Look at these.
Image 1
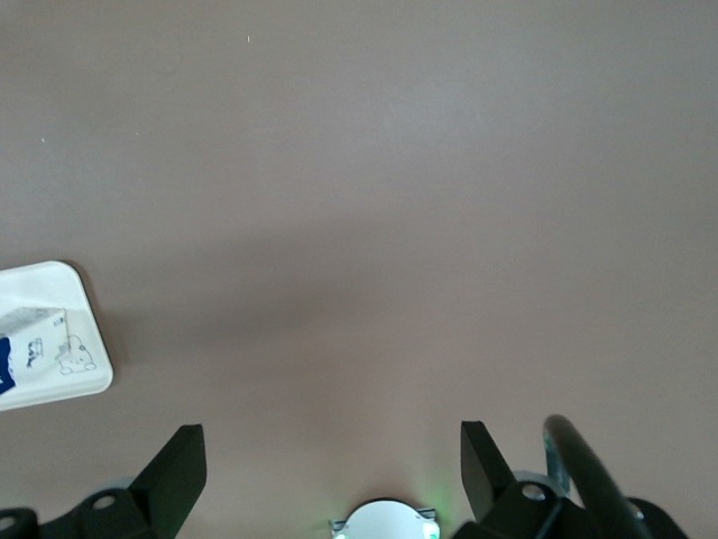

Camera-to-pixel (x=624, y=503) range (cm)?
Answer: 9.6 centimeters
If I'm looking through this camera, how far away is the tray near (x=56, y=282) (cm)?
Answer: 65.7 centimeters
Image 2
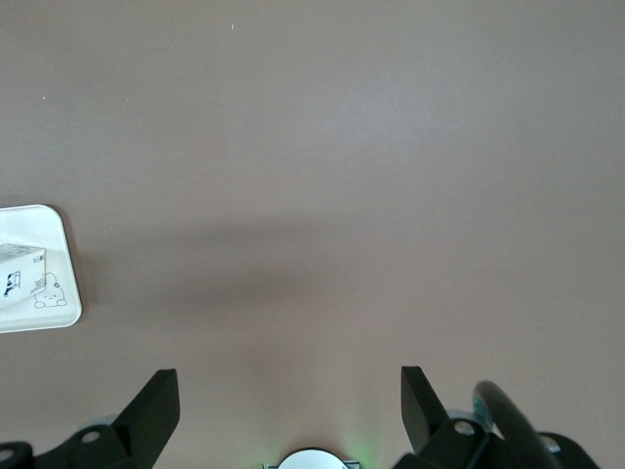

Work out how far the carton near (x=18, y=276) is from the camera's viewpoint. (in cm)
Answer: 66.2 centimeters
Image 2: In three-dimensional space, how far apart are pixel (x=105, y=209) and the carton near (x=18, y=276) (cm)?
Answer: 20.6 centimeters
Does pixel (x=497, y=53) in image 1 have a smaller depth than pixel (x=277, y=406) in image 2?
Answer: yep
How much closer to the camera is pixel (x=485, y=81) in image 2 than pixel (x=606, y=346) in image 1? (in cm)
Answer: 9.6 centimeters
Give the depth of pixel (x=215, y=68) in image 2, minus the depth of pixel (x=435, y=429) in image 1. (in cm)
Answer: -12.8 centimeters
